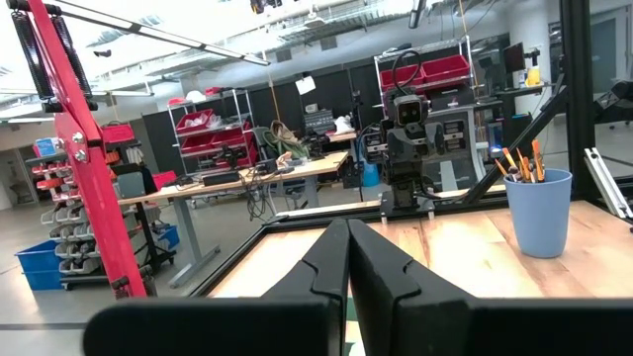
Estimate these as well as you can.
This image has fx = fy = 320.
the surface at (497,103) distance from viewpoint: 12 ft
